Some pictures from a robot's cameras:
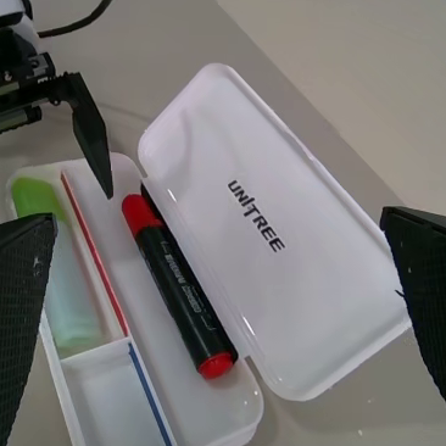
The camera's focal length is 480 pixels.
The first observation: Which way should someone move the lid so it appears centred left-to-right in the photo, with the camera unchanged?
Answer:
Left.
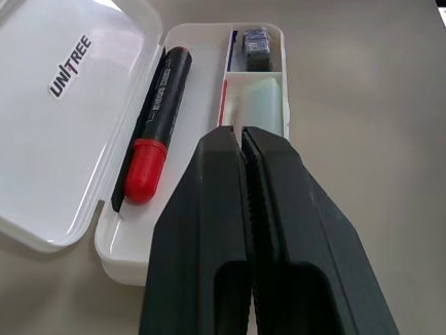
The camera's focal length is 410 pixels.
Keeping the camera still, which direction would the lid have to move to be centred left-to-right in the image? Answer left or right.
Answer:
Right.
